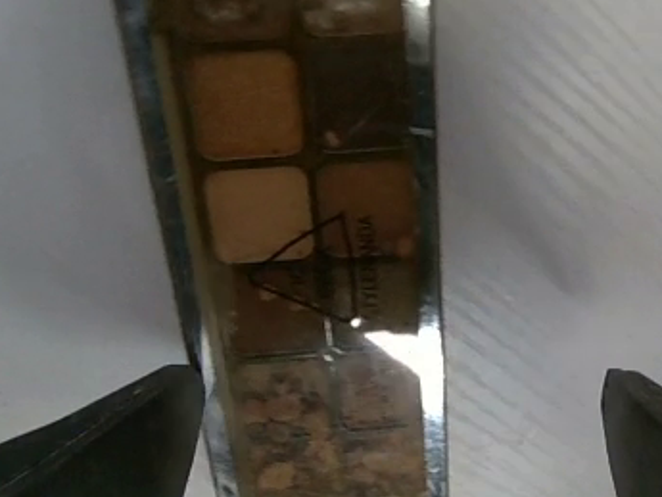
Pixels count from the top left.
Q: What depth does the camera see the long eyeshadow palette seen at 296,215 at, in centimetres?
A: 14.6 cm
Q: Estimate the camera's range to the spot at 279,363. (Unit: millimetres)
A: 158 mm
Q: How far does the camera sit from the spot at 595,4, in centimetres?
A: 13.6 cm
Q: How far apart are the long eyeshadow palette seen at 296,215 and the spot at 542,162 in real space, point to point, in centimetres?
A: 4.9 cm
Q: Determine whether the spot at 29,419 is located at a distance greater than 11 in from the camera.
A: nope
